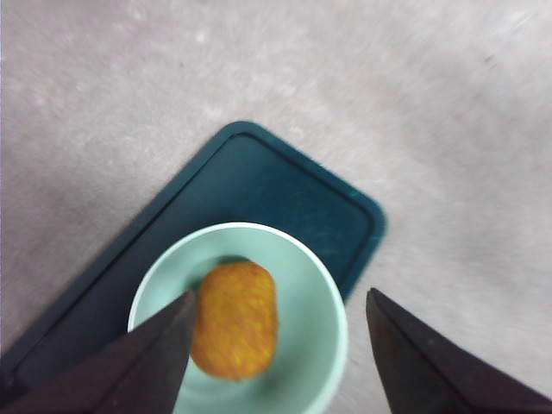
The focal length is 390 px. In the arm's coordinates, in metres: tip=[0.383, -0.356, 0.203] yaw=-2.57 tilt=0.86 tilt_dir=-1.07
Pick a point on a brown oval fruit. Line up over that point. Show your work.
Brown oval fruit: pixel (235, 320)
Spot straight below the gripper: (267, 358)
Gap right in the image ~ -0.020 m
Gap up in the image ~ 0.019 m
Image right, in the arm's axes = (cos(yaw), sin(yaw)) = (cos(-2.57), sin(-2.57)) = (-0.841, -0.541)
Image up, in the arm's axes = (-sin(yaw), cos(yaw)) = (0.541, -0.841)
Move = gap right * image right + gap up * image up = -0.020 * (-0.841, -0.541) + 0.019 * (0.541, -0.841) = (0.027, -0.005) m
Goal = tip + move = (0.383, -0.356) + (0.027, -0.005) = (0.410, -0.361) m
Length of the move = sqrt(0.027**2 + (-0.005)**2) = 0.027 m
Lined up before moving (within 0.02 m)? 0.027 >= 0.02, so no
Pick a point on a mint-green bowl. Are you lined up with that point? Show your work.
Mint-green bowl: pixel (327, 285)
Spot straight below the gripper: (267, 358)
Gap right in the image ~ 0.036 m
Gap up in the image ~ 0.040 m
Image right, in the arm's axes = (cos(yaw), sin(yaw)) = (cos(-2.57), sin(-2.57)) = (-0.841, -0.541)
Image up, in the arm's axes = (-sin(yaw), cos(yaw)) = (0.541, -0.841)
Move = gap right * image right + gap up * image up = 0.036 * (-0.841, -0.541) + 0.040 * (0.541, -0.841) = (-0.009, -0.053) m
Goal = tip + move = (0.383, -0.356) + (-0.009, -0.053) = (0.374, -0.409) m
Length of the move = sqrt((-0.009)**2 + (-0.053)**2) = 0.054 m
Lined up (within 0.02 m)? 0.054 >= 0.02, so no
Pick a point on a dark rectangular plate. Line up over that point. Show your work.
Dark rectangular plate: pixel (260, 181)
Spot straight below the gripper: (267, 358)
Gap right in the image ~ -0.007 m
Gap up in the image ~ 0.141 m
Image right, in the arm's axes = (cos(yaw), sin(yaw)) = (cos(-2.57), sin(-2.57)) = (-0.841, -0.541)
Image up, in the arm's axes = (-sin(yaw), cos(yaw)) = (0.541, -0.841)
Move = gap right * image right + gap up * image up = -0.007 * (-0.841, -0.541) + 0.141 * (0.541, -0.841) = (0.082, -0.115) m
Goal = tip + move = (0.383, -0.356) + (0.082, -0.115) = (0.465, -0.471) m
Length of the move = sqrt(0.082**2 + (-0.115)**2) = 0.141 m
Lined up before moving (within 0.02 m)? 0.141 >= 0.02, so no
